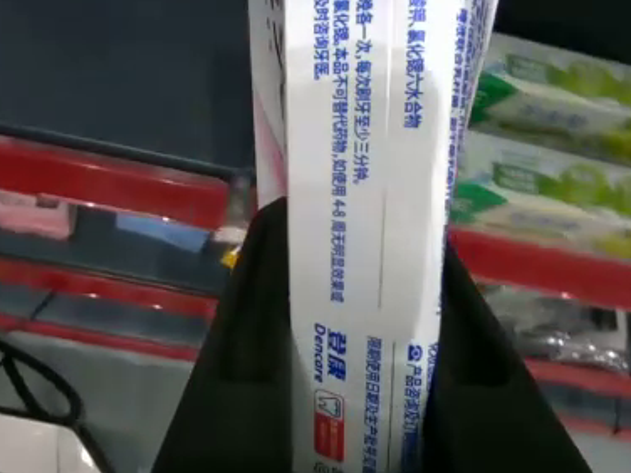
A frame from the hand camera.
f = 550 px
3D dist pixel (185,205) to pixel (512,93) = 204 millimetres
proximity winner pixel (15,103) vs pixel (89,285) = Pixel (15,103)
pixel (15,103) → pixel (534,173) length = 297 millimetres
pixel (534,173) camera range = 305 millimetres
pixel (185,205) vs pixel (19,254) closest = Pixel (185,205)
